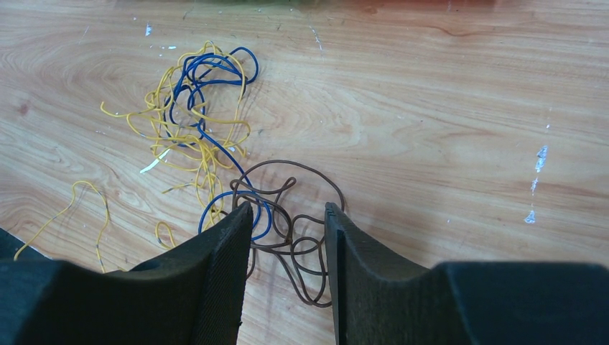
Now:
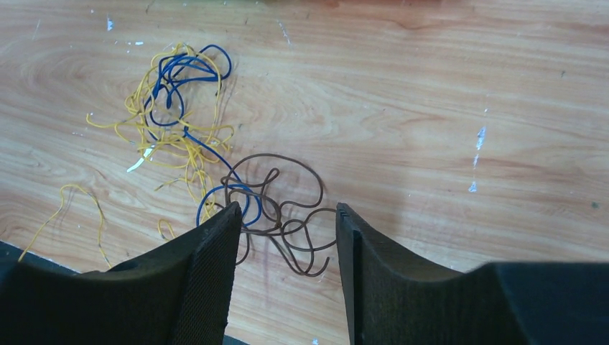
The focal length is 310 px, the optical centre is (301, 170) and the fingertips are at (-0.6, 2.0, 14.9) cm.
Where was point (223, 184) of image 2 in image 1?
[233, 189]
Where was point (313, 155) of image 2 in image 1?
[336, 167]
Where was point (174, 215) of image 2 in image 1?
[179, 222]
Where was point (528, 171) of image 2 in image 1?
[606, 202]
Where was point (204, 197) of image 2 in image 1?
[210, 202]
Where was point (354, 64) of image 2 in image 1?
[390, 71]
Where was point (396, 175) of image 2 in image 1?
[432, 195]
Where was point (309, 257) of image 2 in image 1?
[320, 284]
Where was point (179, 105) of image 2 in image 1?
[201, 107]
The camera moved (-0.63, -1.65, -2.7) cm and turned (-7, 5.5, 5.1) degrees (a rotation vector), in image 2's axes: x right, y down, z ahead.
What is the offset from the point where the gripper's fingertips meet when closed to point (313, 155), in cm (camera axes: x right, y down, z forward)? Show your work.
Same point in image 1: (336, 167)
Lens distortion: small
Without the rotation = (336, 167) rotated by (7, -5.5, -5.1) degrees = (304, 127)
Shift in y = 127 - 155 = -28 px
Pixels from centre = 127 - 170 = -43 px
Depth = (focal length * move down - pixels from centre * move ahead) / shift = (310 * (-1.65) - (-43) * (-2.7)) / (-28) = (-511.5 - 116.1) / (-28) = -627.6 / (-28) = 22.4 cm
Right of the camera = (x - centre x) * depth / focal length = (313 - 301) * 22.4 / 310 = 0.9 cm
Down from the camera = (y - centre y) * depth / focal length = (155 - 170) * 22.4 / 310 = -1.1 cm
Offset = (right, down, depth) - fingertips = (0.9, -1.1, 22.4) - (-0.6, 2.0, 14.9) = (1.5, -3.1, 7.5) cm
Would the fingertips close on that exact spot? no
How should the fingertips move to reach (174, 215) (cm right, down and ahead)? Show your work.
Same point in image 1: (179, 222)
Lens distortion: small
Without the rotation = (179, 222) rotated by (7, -5.5, -5.1) degrees = (149, 197)
Shift in x = 149 - 174 = -25 px
Pixels from centre = 149 - 301 = -152 px
Depth = (focal length * move right - pixels from centre * move ahead) / shift = (310 * (-0.63) - (-152) * (-2.7)) / (-25) = (-195.3 - 410.4) / (-25) = -605.7 / (-25) = 24.2 cm
Right of the camera = (x - centre x) * depth / focal length = (174 - 301) * 24.2 / 310 = -9.9 cm
Down from the camera = (y - centre y) * depth / focal length = (215 - 170) * 24.2 / 310 = 3.5 cm
Offset = (right, down, depth) - fingertips = (-9.9, 3.5, 24.2) - (-0.6, 2.0, 14.9) = (-9.3, 1.5, 9.3) cm
Would the fingertips close on that exact spot? no
